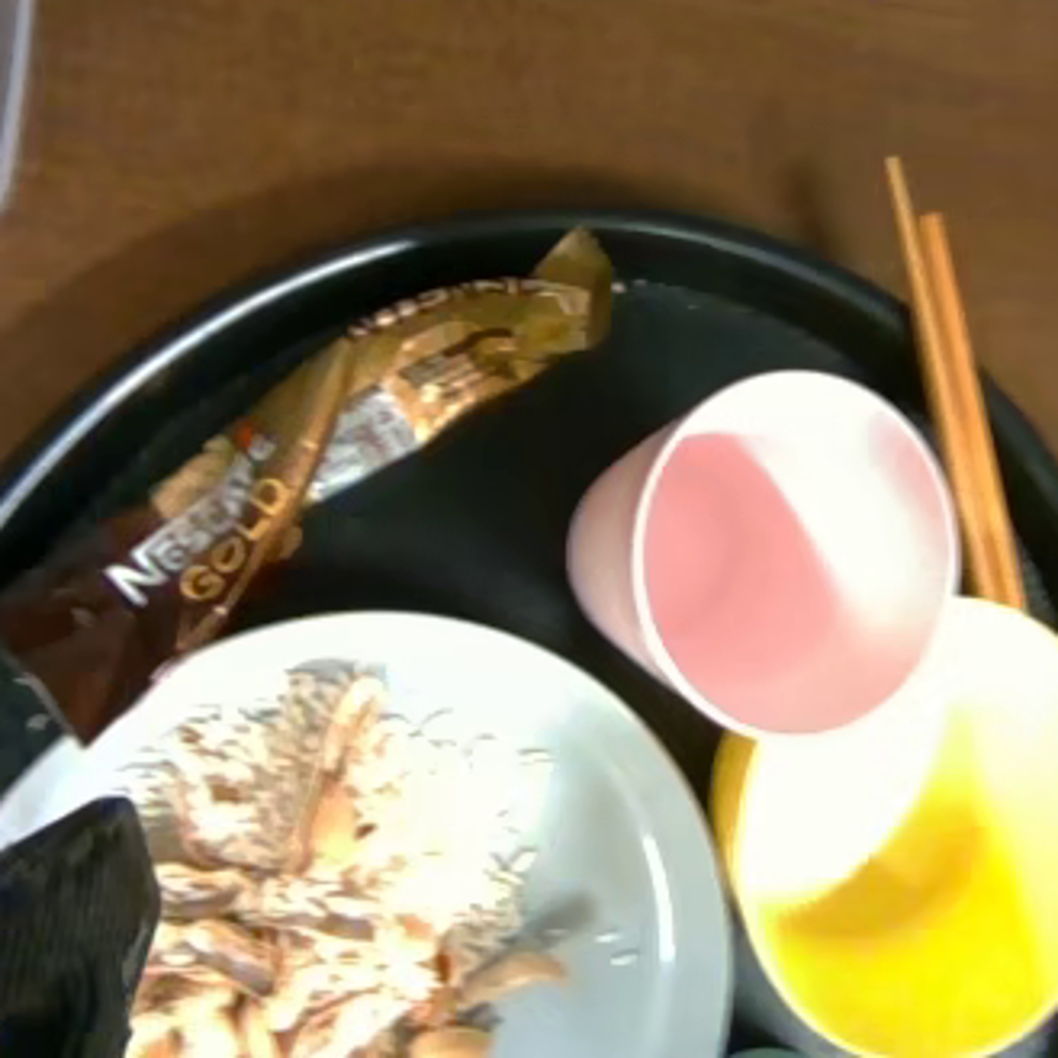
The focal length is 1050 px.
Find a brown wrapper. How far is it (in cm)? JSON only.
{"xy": [136, 590], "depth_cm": 22.7}
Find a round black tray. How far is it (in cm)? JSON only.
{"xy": [438, 538], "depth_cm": 27.7}
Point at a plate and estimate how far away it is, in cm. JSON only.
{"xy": [622, 908], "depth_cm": 28.2}
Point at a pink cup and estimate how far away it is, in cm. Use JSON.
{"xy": [766, 557], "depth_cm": 28.4}
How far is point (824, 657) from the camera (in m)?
0.247
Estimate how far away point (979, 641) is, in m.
0.284
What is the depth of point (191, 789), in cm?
24.3
